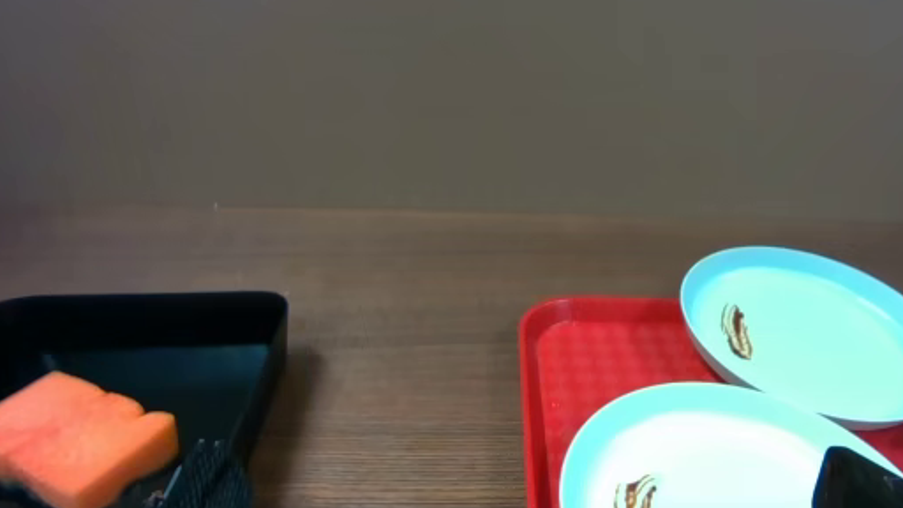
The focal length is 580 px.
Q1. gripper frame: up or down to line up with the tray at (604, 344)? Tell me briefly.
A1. It's down in the gripper's frame.

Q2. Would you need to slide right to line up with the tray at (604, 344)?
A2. yes

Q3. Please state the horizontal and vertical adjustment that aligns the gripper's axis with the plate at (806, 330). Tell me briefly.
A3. You'd move 20.2 cm to the right and 14.7 cm down.

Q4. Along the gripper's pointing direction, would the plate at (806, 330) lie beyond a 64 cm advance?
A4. no

